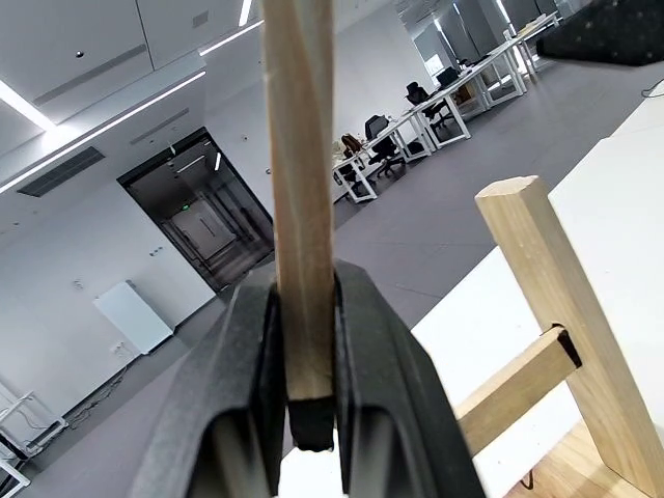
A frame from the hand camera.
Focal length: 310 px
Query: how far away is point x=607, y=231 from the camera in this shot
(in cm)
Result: Approximately 46 cm.
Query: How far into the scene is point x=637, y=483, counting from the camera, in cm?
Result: Approximately 20 cm.
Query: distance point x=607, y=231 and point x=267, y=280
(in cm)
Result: Approximately 57 cm.
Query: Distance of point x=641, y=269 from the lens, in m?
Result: Approximately 0.37 m.
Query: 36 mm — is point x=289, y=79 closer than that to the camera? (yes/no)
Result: No.
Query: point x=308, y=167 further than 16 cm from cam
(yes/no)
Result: No.
